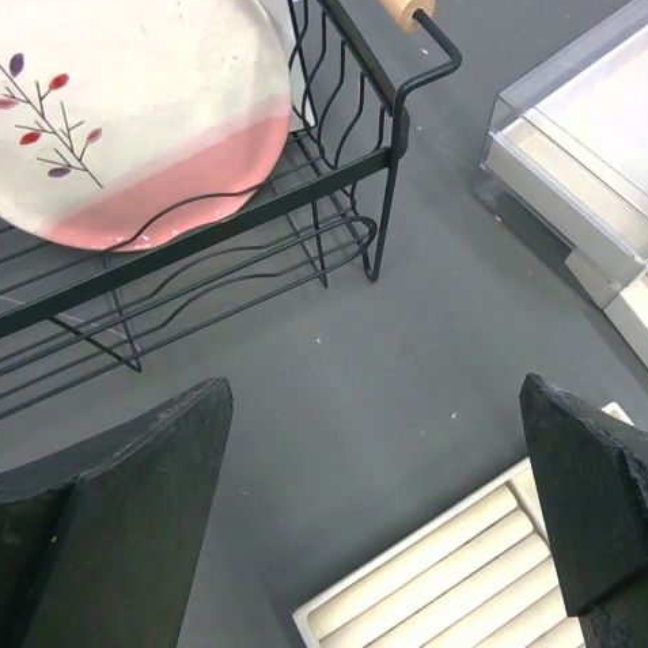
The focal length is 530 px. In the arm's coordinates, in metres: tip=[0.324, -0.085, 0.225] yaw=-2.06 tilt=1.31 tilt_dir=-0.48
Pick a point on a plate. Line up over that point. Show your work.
Plate: at (86, 112)
Going straight down, the gripper lands at: (385, 492)
Offset right in the picture ≈ -0.176 m
Offset up in the picture ≈ 0.202 m
Picture right, in the arm's axes = (cos(yaw), sin(yaw)) = (cos(-2.06), sin(-2.06)) = (-0.470, -0.883)
Picture up, in the arm's axes = (-sin(yaw), cos(yaw)) = (0.883, -0.470)
Move = offset right · picture right + offset up · picture up = -0.176 · (-0.470, -0.883) + 0.202 · (0.883, -0.470) = (0.261, 0.060) m
Target = tip + move = (0.324, -0.085) + (0.261, 0.060) = (0.585, -0.025) m
Distance to move = √(0.261² + 0.060²) = 0.268 m
Lined up to begin with (within 0.02 m)? 0.268 ≥ 0.02, so no
